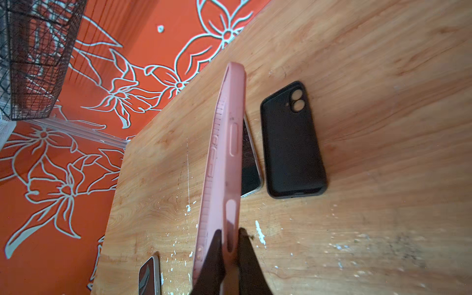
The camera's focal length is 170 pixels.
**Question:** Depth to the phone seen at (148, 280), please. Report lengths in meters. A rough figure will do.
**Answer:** Looks like 0.35 meters.

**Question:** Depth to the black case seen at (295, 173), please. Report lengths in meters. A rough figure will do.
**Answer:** Looks like 0.21 meters.

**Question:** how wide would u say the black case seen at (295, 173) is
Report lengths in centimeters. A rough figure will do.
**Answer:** It's about 7 centimeters across.

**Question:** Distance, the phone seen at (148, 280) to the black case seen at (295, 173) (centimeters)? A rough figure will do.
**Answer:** Just about 37 centimeters.

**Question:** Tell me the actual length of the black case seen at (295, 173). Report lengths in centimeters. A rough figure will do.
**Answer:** My estimate is 15 centimeters.

